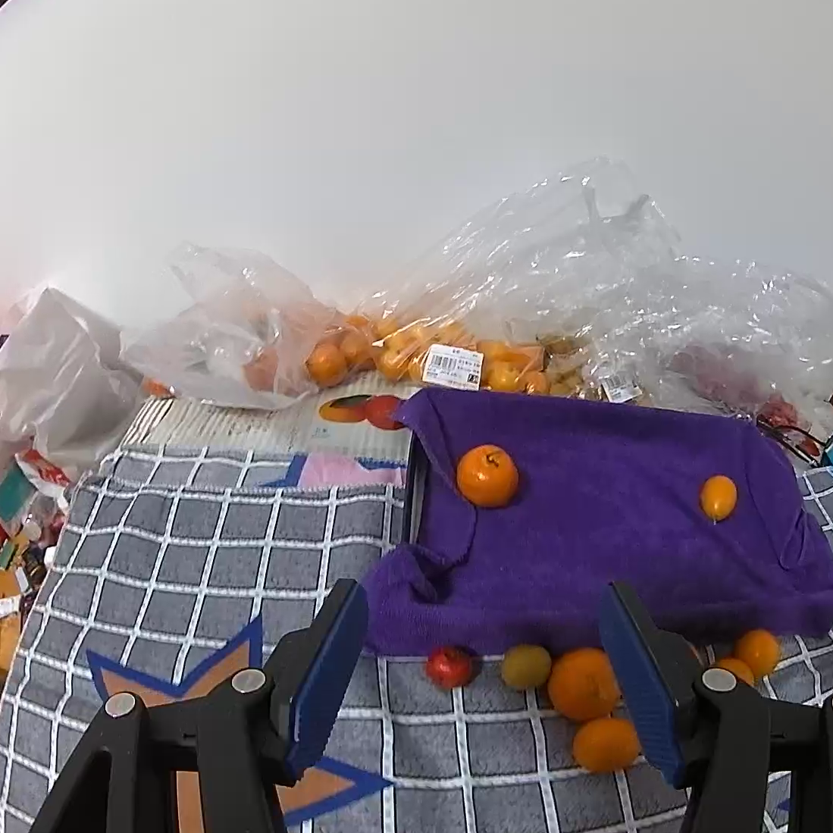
### Which side of the oval kumquat would I tap, left or right as seen in the image, to move it closer to the red tomato at pixel <450, 665>?
Right.

### Seen from in front of a backlit sign showing this photo, does the oval kumquat appear to the left or right of the red tomato at pixel <450, 665>?
Right.

### With the gripper at the image centre, which of its sides is less likely to bump the purple towel at pixel <613, 505>, left or right?
Left.

### The purple towel at pixel <613, 505> should sit in the middle of the final image. Adding canvas is not allowed, only trimming: which side, right or left?
Left.

